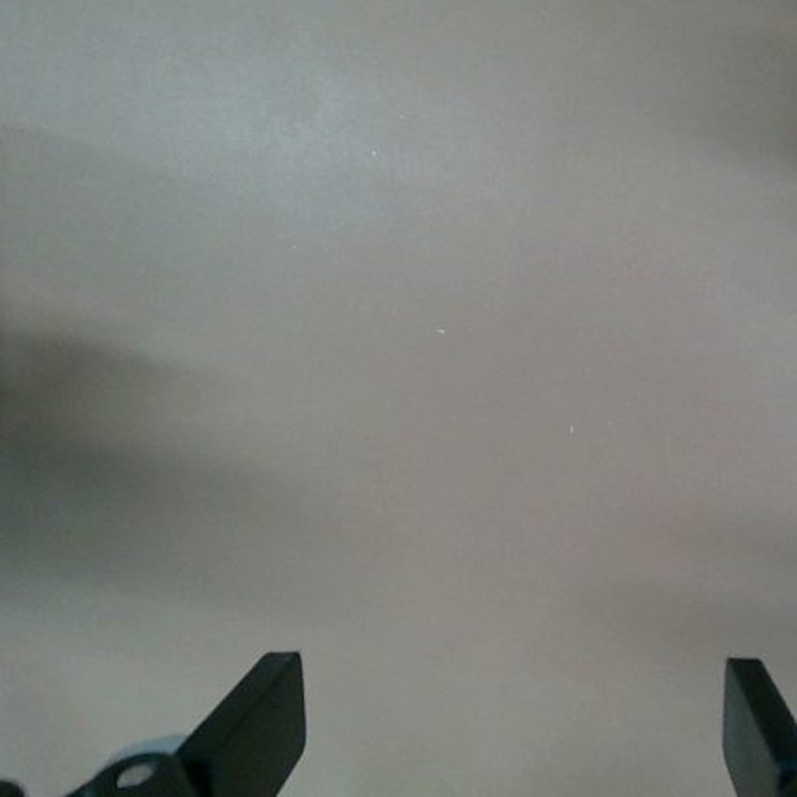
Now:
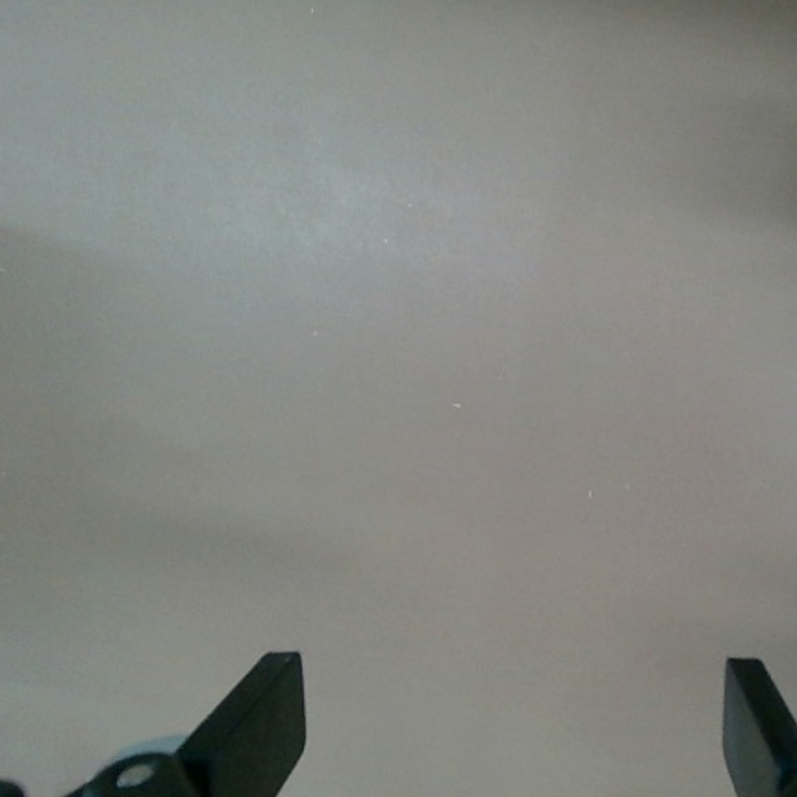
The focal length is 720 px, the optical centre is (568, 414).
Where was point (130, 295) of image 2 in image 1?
[90, 191]
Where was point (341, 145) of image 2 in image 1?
[330, 45]
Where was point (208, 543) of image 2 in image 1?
[170, 461]
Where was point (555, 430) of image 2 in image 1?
[539, 363]
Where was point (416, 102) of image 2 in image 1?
[413, 5]
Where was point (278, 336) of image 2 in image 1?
[254, 246]
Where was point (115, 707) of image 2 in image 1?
[66, 624]
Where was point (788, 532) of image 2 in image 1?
[763, 477]
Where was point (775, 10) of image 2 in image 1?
out of view
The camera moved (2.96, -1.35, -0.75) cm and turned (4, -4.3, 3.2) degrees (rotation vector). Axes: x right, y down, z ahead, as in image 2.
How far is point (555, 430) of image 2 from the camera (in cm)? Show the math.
Same point in image 1: (539, 363)
Lens distortion: small
Without the rotation = (539, 363) rotated by (-4, 4.3, -3.2) degrees = (592, 414)
Disparity in x = 592 - 555 = 37 px
Pixels from centre = 592 - 568 = 24 px
Depth = (focal length × move right - pixels from centre × move ahead) / disparity = (720 × 2.96 - 24 × (-0.75)) / 37 = (2131.2 - (-18)) / 37 = 2149.2 / 37 = 58.1 cm
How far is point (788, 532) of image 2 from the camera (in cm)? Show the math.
Same point in image 1: (763, 477)
Lens distortion: small
Without the rotation = (763, 477) rotated by (-4, 4.3, -3.2) degrees = (829, 517)
Disparity in x = 829 - 788 = 41 px
Pixels from centre = 829 - 568 = 261 px
Depth = (focal length × move right - pixels from centre × move ahead) / disparity = (720 × 2.96 - 261 × (-0.75)) / 41 = (2131.2 - (-195.75)) / 41 = 2326.95 / 41 = 56.8 cm
